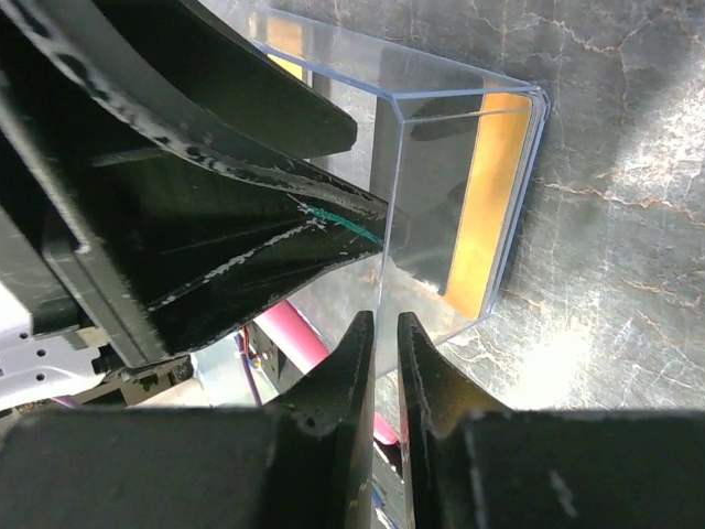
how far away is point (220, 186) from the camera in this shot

11cm

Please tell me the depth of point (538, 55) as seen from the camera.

14cm

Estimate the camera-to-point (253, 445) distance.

3cm

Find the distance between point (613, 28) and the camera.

12cm

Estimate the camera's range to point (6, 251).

10cm

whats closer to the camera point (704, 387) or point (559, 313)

Point (704, 387)

